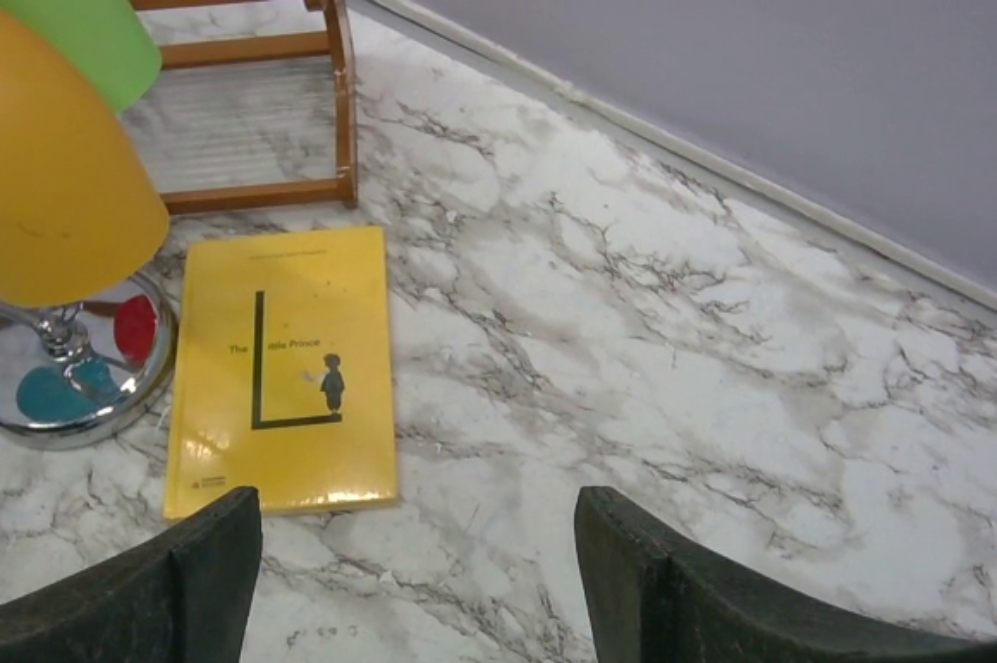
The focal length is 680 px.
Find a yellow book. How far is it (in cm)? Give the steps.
Location: (284, 387)
Edges: (175, 377), (388, 366)
Size in the image = sqrt((388 - 175)^2 + (377 - 366)^2) = 213 px
Physical size ≈ 14.6 cm
Distance from the camera = focal length * physical size / size in the image = 680 * 14.6 / 213 = 46.6 cm
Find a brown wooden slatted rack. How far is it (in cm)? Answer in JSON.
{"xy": [272, 196], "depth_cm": 51.9}
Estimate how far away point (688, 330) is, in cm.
48.1
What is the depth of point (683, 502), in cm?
43.0
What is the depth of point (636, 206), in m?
0.529
